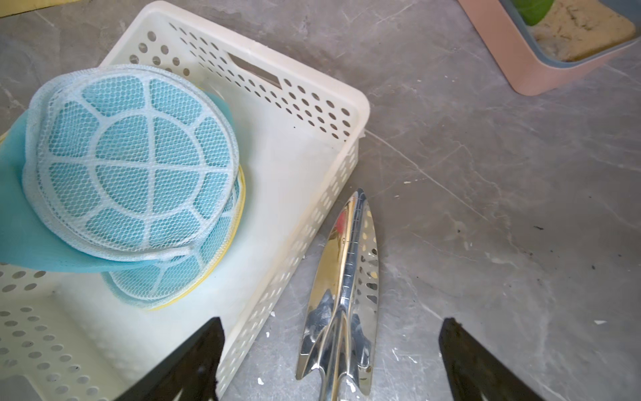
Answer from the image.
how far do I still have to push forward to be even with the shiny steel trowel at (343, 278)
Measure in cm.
9.4 cm.
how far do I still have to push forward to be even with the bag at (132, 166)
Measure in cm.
14.5 cm.
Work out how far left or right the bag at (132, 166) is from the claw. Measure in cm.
19.1 cm left.
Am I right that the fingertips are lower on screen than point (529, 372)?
No.
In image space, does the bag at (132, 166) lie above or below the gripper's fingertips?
Above.
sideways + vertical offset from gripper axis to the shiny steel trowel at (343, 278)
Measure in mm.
13 mm right, 64 mm down.
